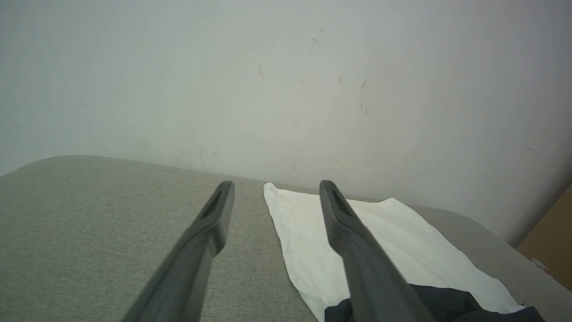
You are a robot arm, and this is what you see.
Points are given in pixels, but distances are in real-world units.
Q1. What distance separates point (x=125, y=88) from point (x=314, y=281)?
A1. 58.2 centimeters

Q2. Could you estimate how far point (x=478, y=309) is from the camera?
A2. 24.7 centimeters

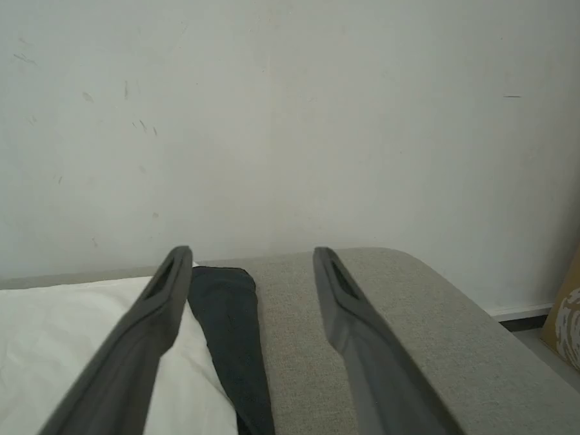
Q3. What distance separates point (x=174, y=398) from point (x=146, y=0)?
A3. 52.6 centimeters

Q4. Could you estimate how far point (x=95, y=209) is from the camera?
A4. 54.8 centimeters

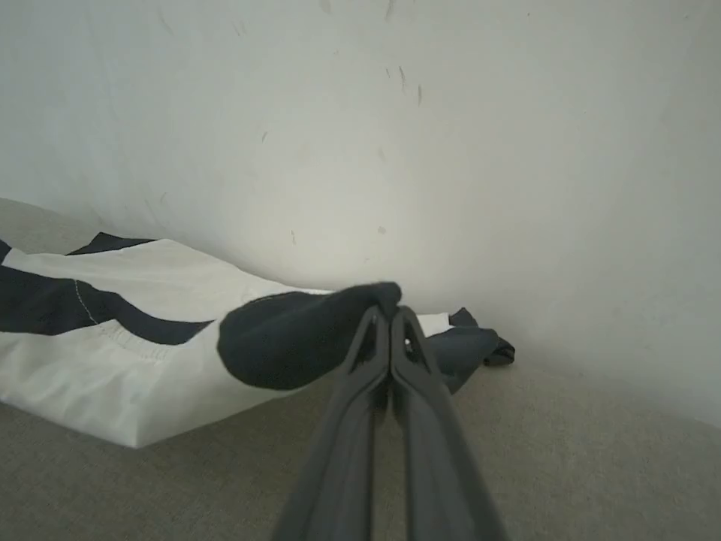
Q5. What distance separates point (x=175, y=189) from point (x=647, y=195)?
A5. 57.4 centimeters

Q6. Could you estimate how far point (x=206, y=436) is from the camera?
A6. 25.2 centimeters

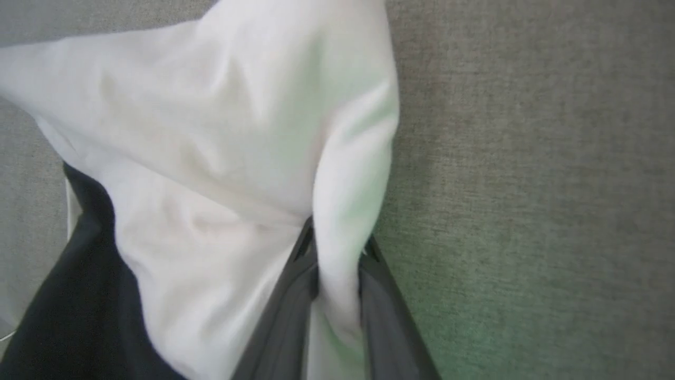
Q7. What distance separates point (x=588, y=211) from point (x=492, y=349)?
A7. 6.0 centimeters

Q8. Could you estimate how far point (x=527, y=112) is from the camera?
A8. 9.7 centimeters

